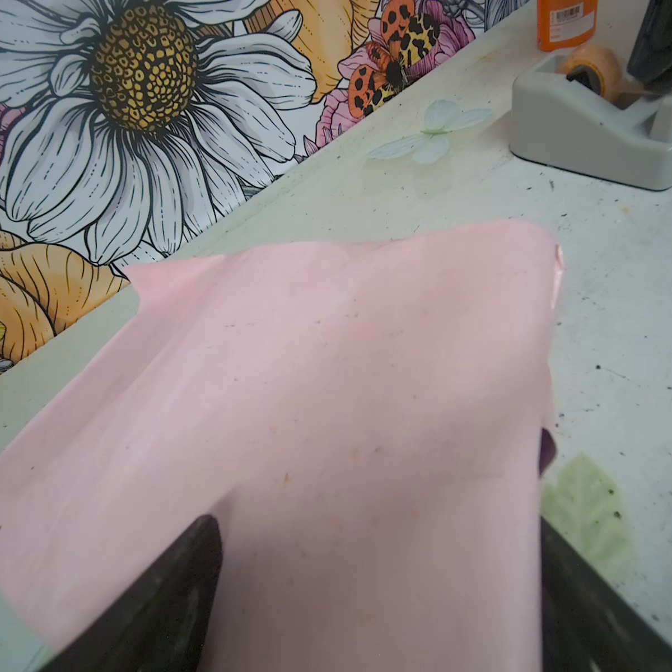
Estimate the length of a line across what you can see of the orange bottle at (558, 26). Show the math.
Real size ≈ 5.4 cm
Edges: (537, 26), (596, 26)
Size in pixels = 596 - 537 = 59 px
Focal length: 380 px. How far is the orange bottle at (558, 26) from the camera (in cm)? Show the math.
Depth = focal length × real size / size in pixels = 380 × 5.4 / 59 = 34.8 cm
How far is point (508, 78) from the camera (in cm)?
38.0
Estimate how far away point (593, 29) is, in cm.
36.9
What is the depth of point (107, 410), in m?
0.14
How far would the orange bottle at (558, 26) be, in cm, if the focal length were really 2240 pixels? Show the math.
Depth = focal length × real size / size in pixels = 2240 × 5.4 / 59 = 205.0 cm
